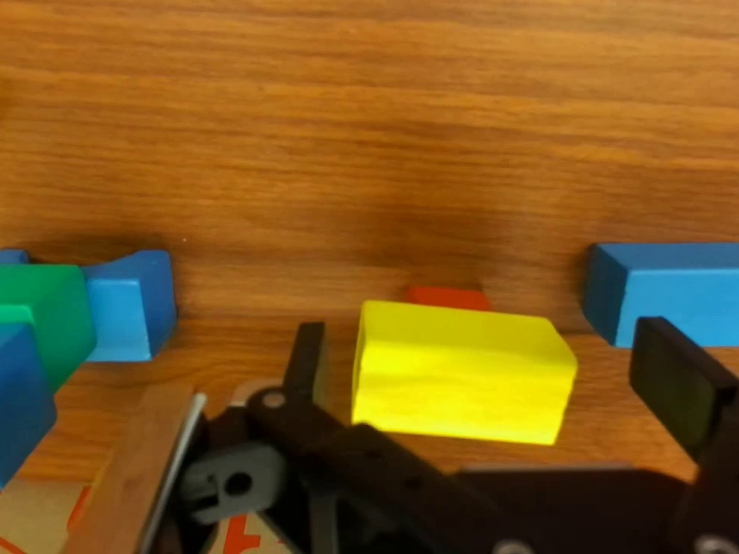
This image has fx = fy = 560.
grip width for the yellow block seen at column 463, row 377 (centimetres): 3.8
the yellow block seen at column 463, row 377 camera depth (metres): 0.155
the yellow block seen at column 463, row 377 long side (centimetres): 6.1
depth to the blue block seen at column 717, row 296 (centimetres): 17.7
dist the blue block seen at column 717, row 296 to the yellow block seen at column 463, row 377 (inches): 3.5
